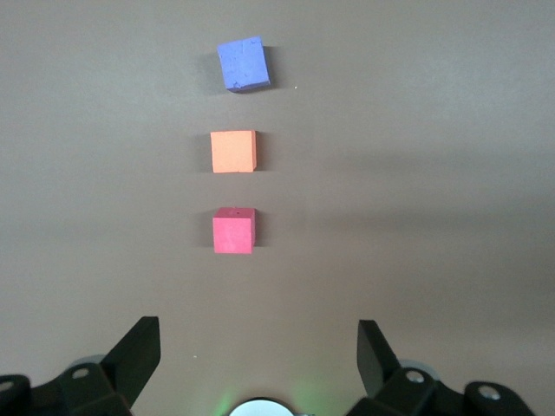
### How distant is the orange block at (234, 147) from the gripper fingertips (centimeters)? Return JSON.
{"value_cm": 36.3}

